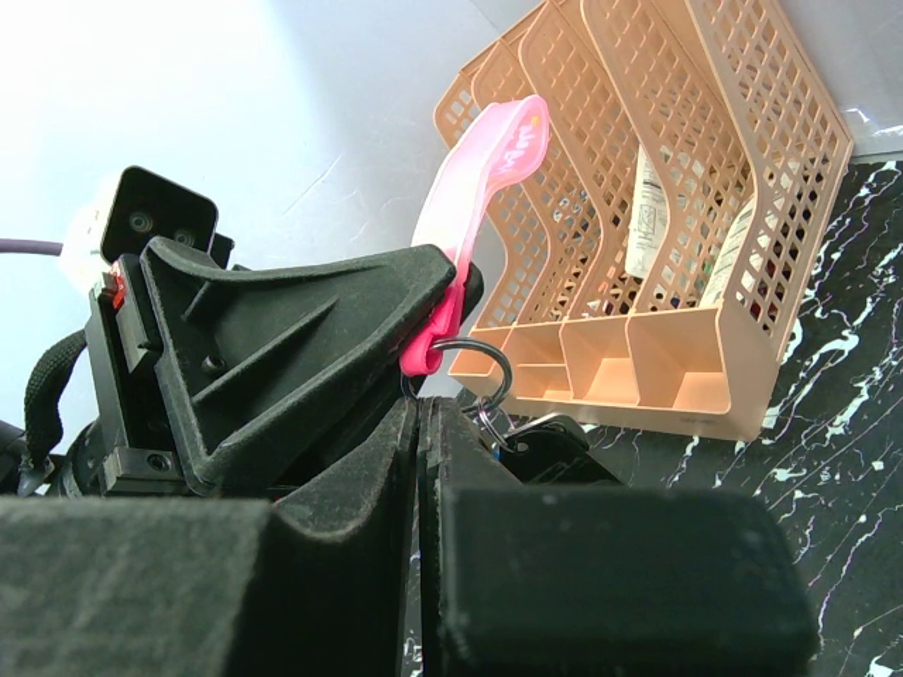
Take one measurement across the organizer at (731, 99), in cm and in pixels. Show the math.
Real size ≈ 35.1 cm
Edge pixels: (491, 220), (827, 220)
Size in pixels = 827 - 491 = 336 px
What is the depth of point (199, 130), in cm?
63.1
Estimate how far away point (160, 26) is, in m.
0.594
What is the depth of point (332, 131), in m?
0.684
